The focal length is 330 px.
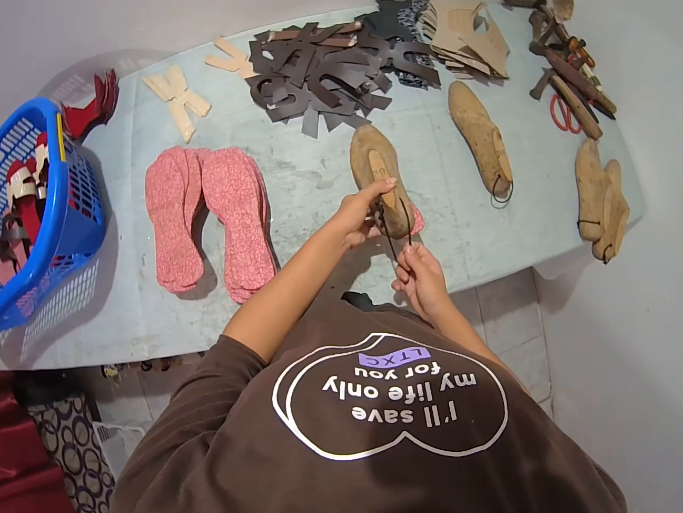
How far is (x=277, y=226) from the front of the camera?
579 millimetres

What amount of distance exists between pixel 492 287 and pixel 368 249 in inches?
38.12

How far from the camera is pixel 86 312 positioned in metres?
0.557

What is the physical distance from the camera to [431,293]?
17.08 inches

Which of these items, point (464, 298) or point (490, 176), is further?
point (464, 298)

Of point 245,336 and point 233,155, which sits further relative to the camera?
point 233,155

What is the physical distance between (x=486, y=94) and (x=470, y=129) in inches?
5.70

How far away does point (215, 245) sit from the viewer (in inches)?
22.70

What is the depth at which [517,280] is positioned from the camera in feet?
4.214

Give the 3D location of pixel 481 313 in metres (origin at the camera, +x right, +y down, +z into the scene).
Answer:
(0.600, 0.254, 1.301)

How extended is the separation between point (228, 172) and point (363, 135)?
25.0 centimetres

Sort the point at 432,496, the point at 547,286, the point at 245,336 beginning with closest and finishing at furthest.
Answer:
the point at 432,496 → the point at 245,336 → the point at 547,286

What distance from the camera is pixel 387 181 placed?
1.439 feet

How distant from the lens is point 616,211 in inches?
20.71

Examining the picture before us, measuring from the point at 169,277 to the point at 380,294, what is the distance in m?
0.371

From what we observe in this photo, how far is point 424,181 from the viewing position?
0.588 metres

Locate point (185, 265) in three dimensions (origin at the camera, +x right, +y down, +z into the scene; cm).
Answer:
(-26.3, 1.9, 50.4)

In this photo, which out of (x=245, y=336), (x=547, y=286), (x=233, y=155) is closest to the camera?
(x=245, y=336)

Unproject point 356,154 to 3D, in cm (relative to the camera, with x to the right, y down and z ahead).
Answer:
(2.5, -17.8, 54.9)

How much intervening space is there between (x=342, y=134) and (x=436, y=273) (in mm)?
325

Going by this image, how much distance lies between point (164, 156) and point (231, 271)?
0.848ft

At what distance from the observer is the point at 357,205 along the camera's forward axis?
17.26 inches

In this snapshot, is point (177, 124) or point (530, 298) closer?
point (177, 124)
